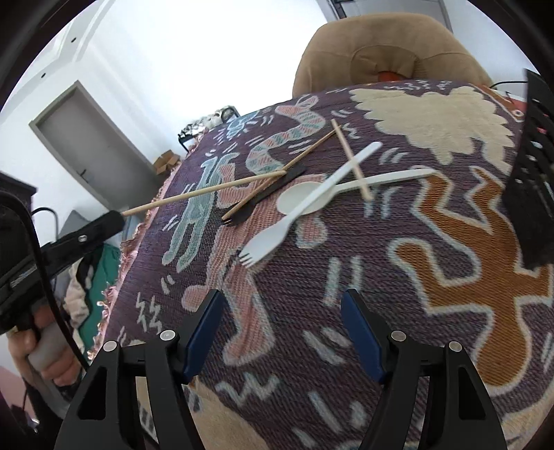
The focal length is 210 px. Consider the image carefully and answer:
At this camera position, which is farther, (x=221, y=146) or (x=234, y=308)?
(x=221, y=146)

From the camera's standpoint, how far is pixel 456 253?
11.3cm

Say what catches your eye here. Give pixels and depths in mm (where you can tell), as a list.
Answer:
- woven cloth (346, 277): 144 mm
- white spoon (321, 202): 181 mm
- black fork (267, 194): 227 mm
- white fork (301, 208): 185 mm
- chopstick (208, 190)

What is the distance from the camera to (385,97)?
10.08 inches

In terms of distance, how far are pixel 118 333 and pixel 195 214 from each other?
0.216 meters

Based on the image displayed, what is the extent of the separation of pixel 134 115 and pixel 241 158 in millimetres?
2506

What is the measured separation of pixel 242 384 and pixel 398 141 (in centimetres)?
27.4

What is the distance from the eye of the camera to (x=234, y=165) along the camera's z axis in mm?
310

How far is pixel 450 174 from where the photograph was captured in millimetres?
144

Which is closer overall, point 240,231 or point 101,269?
point 240,231

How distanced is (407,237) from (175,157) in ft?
8.776

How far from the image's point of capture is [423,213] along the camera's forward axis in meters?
0.140

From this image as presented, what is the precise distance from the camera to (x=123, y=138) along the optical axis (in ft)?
5.953

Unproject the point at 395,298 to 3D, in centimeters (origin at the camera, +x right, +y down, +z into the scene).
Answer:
(7.4, 3.9, 12.0)

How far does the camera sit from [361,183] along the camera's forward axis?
6.73 inches

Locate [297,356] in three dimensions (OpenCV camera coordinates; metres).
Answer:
(0.012, 0.079, 0.127)

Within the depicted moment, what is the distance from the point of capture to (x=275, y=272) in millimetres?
171

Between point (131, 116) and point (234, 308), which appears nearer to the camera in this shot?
point (234, 308)
